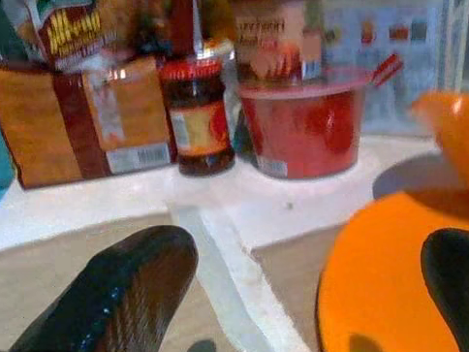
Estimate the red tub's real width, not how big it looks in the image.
About 107 mm across.
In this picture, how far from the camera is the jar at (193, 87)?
374 mm from the camera.
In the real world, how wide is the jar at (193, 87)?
Best guess: 52 mm.
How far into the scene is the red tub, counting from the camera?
Its depth is about 351 mm.
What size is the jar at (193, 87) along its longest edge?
My estimate is 112 mm.
